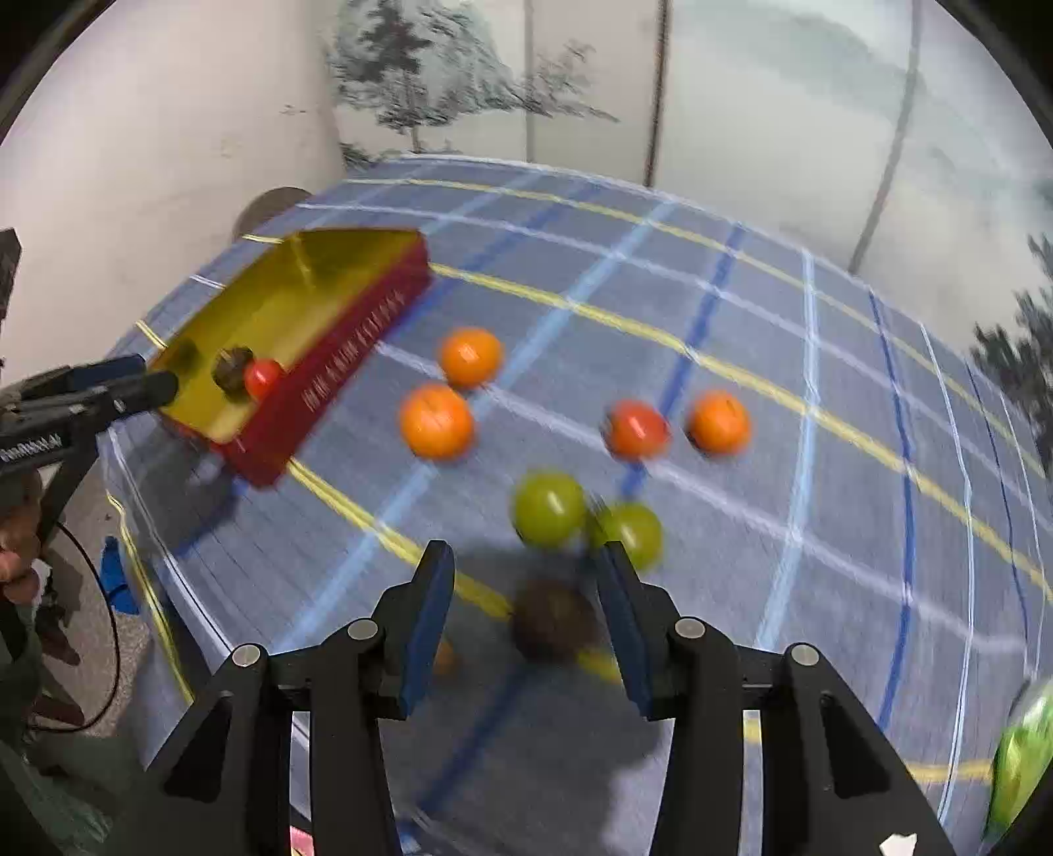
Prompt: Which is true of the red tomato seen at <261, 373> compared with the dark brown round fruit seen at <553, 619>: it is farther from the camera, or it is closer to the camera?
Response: farther

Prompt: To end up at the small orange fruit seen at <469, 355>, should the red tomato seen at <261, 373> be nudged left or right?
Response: right

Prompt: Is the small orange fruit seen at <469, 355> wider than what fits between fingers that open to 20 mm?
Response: yep

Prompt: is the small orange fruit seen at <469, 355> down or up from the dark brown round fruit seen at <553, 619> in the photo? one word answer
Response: up

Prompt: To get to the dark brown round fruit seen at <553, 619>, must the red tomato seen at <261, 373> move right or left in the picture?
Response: right

